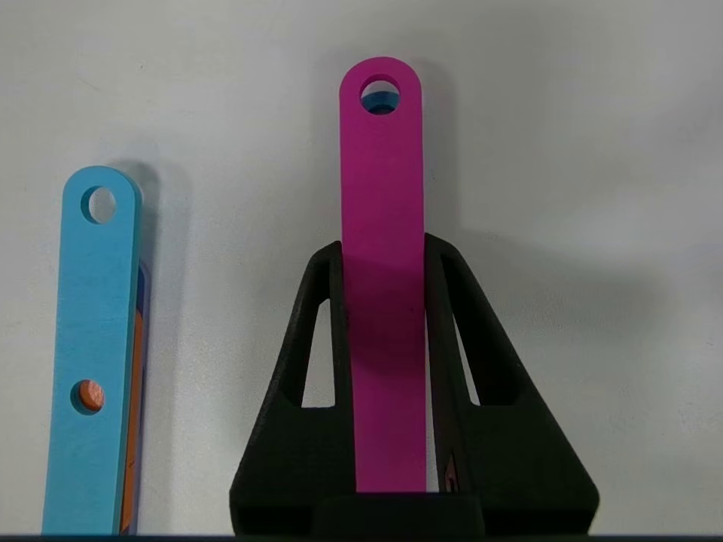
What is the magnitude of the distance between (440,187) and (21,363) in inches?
5.04

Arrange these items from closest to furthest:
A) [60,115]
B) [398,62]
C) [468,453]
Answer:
[468,453] → [398,62] → [60,115]

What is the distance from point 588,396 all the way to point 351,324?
0.06m

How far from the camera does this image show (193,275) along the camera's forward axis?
5.21 inches

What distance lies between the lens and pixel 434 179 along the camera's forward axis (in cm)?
12.7

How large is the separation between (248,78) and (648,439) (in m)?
0.14

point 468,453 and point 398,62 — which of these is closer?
point 468,453

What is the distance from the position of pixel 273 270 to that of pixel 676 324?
10.3 cm

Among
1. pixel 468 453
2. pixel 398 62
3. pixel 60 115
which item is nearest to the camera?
pixel 468 453

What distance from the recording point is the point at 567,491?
0.231 ft

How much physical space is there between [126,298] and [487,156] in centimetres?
9.9

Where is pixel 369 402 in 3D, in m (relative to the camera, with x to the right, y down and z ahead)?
(0.002, 0.032, 0.119)

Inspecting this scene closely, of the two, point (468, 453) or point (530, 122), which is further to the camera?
point (530, 122)

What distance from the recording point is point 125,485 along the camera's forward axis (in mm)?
127

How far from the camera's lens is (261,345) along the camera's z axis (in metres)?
0.13

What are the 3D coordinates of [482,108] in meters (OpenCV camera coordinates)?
(0.030, -0.041, 0.126)

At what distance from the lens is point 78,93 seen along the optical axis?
0.13 meters

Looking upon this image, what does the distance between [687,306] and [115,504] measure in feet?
0.50

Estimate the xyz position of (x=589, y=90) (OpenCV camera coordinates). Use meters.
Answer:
(0.056, -0.045, 0.124)

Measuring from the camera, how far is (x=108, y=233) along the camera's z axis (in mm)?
122

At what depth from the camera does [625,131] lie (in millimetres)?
123

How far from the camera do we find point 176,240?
0.13 m
